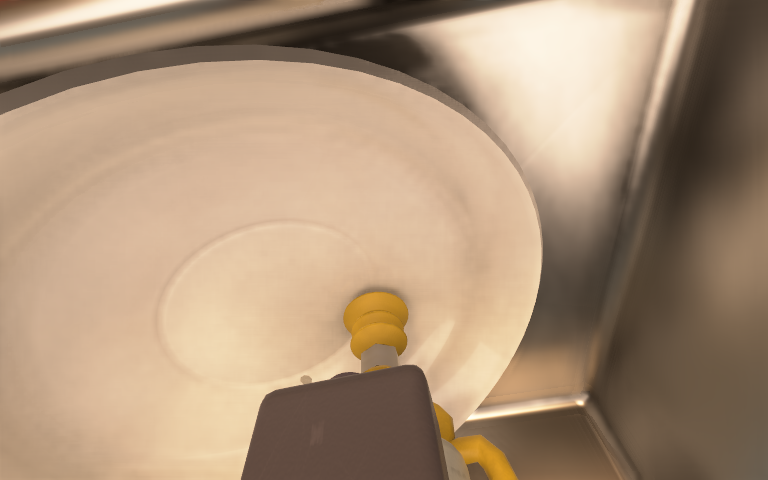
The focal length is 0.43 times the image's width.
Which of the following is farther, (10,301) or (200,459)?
(200,459)

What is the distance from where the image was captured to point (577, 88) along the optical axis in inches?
3.94

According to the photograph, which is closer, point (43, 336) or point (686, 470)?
point (43, 336)

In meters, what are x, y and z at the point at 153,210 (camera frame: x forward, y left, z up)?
(0.080, 0.053, 0.007)

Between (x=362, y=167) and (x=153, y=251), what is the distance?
57 millimetres

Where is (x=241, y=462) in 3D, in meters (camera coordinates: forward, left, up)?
(0.131, 0.054, -0.084)

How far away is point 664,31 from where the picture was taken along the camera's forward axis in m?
0.09

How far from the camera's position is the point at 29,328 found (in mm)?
79

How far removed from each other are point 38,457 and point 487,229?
0.14 meters

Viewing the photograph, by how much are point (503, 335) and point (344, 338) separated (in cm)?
6.0

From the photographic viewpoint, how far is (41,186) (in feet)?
0.20

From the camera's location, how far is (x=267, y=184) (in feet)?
0.29

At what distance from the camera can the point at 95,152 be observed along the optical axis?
2.44 inches

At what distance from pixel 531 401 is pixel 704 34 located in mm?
171

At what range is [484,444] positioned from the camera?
0.08m

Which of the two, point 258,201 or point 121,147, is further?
point 258,201

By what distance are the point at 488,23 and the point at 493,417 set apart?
0.18 meters

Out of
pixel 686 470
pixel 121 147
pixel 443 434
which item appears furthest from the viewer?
pixel 686 470

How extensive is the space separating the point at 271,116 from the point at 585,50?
8.6 cm

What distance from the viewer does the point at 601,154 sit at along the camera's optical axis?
112mm

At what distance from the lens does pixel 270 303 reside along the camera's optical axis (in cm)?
11.3

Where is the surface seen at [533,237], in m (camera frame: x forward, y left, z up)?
(0.098, -0.043, 0.001)

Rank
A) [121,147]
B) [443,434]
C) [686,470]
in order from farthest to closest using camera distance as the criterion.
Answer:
[686,470], [443,434], [121,147]
